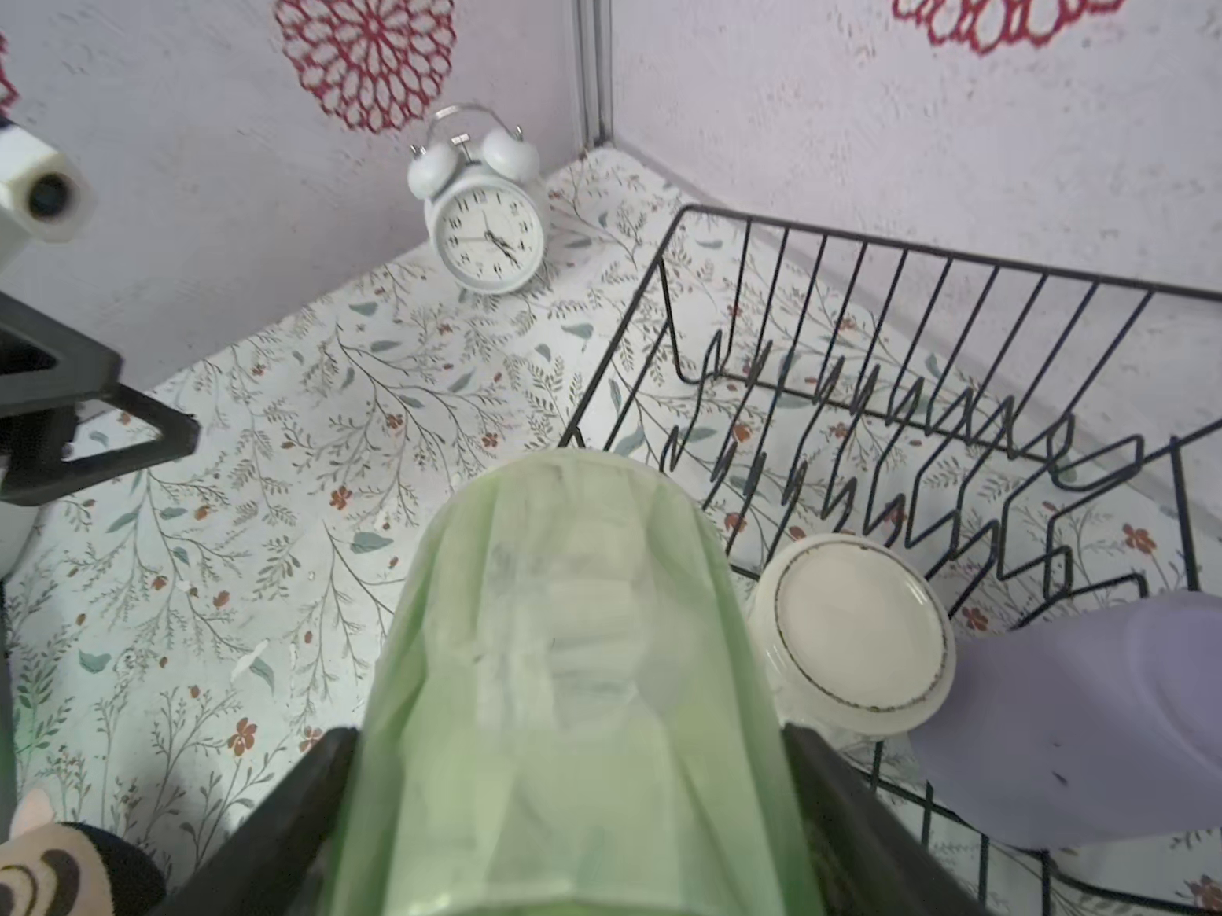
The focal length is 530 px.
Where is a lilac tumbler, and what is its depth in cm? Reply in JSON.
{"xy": [1140, 719], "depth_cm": 16.7}
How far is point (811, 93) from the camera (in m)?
0.456
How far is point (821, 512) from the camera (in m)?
0.374
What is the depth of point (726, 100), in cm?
52.8
